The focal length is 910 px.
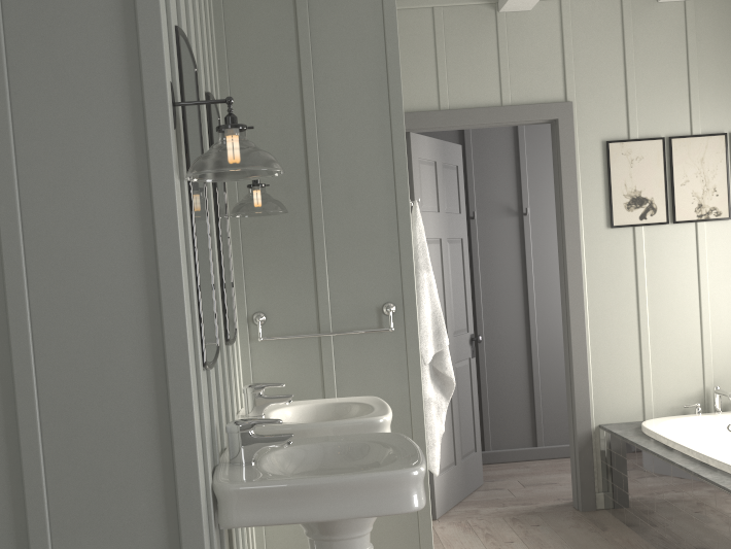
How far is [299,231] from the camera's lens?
379 cm

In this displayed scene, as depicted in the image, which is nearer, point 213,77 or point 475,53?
point 213,77

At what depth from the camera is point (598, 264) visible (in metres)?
4.94

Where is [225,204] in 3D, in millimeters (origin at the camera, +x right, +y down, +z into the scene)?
(-527, -263, 3434)

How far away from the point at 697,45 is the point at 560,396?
2450 millimetres

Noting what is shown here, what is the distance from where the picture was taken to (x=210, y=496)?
2.18 m

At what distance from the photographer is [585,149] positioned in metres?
4.93

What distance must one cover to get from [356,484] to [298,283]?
1690mm

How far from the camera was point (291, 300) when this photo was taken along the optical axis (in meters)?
3.79

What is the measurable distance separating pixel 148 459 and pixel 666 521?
9.41 feet

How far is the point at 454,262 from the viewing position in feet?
17.7

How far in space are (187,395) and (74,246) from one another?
16.2 inches

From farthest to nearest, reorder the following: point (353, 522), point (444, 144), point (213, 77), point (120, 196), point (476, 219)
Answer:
point (476, 219)
point (444, 144)
point (213, 77)
point (353, 522)
point (120, 196)

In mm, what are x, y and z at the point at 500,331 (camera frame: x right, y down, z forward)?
(920, 388, 6229)

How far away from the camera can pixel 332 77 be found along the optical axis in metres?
3.81

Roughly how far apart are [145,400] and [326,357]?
182cm

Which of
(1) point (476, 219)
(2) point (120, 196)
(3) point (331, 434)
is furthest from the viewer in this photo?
(1) point (476, 219)

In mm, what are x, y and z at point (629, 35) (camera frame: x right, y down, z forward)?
(1392, -1257, 4941)

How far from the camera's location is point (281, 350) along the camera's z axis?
12.4ft

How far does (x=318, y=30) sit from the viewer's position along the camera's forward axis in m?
3.80

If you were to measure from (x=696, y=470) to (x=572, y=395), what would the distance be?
3.84ft

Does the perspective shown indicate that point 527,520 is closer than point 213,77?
No

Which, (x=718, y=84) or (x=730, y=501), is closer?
(x=730, y=501)
